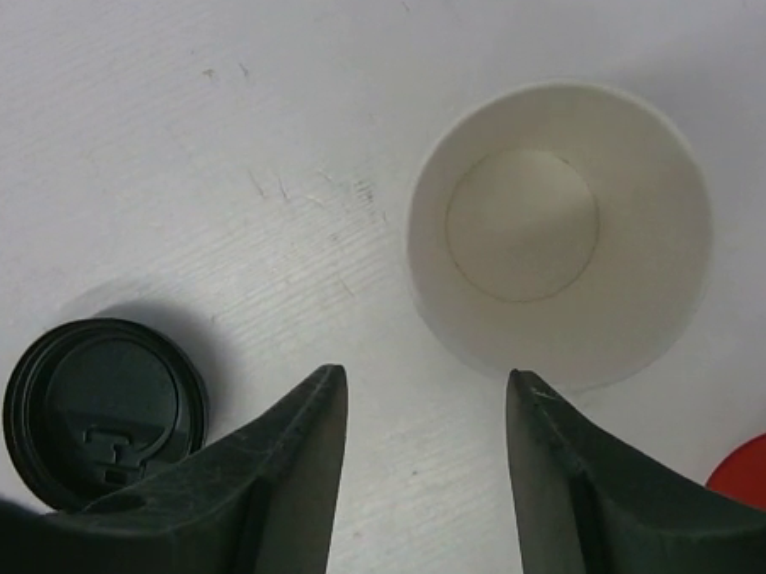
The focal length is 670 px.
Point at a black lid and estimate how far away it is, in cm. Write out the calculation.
Position in the image: (106, 411)
Endpoints: (8, 447), (188, 360)
Size in pixels = sqrt((188 - 8)^2 + (447 - 360)^2) = 200 px
Real size ≈ 9.2 cm
Distance from the camera = focal length * real size / size in pixels = 670 * 9.2 / 200 = 30.8 cm
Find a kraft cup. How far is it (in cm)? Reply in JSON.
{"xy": [559, 233], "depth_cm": 31.4}
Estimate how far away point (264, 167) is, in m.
0.31
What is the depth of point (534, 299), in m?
0.32
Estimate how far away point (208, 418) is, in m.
0.32
